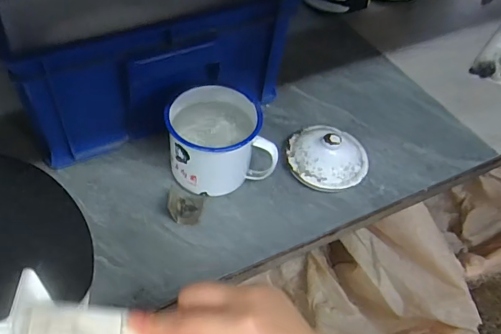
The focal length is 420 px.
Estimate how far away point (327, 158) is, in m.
0.51
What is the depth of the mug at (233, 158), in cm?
49.8
